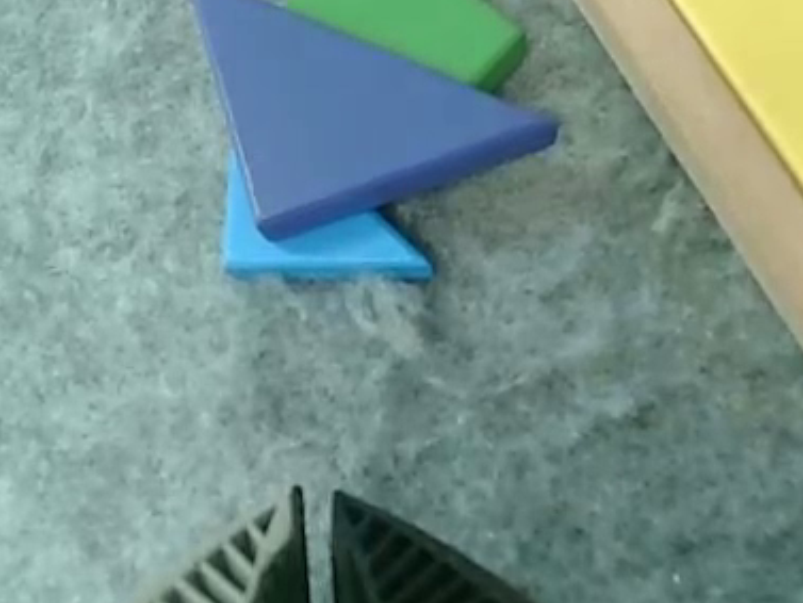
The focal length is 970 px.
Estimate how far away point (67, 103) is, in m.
0.175
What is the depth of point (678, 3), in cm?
14.9
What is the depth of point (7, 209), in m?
0.172
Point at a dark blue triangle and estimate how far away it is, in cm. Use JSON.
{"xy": [346, 120], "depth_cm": 14.2}
